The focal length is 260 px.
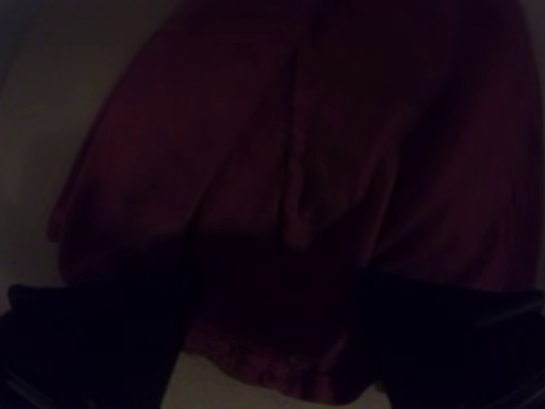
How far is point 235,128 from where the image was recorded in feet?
0.343

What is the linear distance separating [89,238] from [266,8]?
143 mm

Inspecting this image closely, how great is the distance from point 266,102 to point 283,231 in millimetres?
53

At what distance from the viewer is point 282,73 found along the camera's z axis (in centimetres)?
10.2

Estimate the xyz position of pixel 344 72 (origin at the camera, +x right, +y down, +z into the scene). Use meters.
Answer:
(0.030, -0.056, 0.097)

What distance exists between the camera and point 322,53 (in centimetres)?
9.9

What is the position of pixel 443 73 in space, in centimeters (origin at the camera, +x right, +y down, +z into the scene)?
(8.0, -6.3, 9.2)

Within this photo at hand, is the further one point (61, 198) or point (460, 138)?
point (61, 198)

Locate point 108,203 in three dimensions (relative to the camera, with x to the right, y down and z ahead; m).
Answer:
(-0.080, -0.001, 0.109)

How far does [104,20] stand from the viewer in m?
0.132

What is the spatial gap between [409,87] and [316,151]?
5.2 cm

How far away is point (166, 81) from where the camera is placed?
10.5 cm

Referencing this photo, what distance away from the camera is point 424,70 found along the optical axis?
0.093 metres

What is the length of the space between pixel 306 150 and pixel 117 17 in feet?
0.579

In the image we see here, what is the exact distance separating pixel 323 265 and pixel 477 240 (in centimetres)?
7.6

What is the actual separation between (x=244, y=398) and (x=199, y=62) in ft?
0.573

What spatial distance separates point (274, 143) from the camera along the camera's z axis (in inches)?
4.05

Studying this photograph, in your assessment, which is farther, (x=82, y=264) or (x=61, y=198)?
(x=61, y=198)

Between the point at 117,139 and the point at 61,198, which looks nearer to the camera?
the point at 117,139

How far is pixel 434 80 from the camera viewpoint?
0.093 meters

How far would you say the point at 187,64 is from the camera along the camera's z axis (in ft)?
0.342
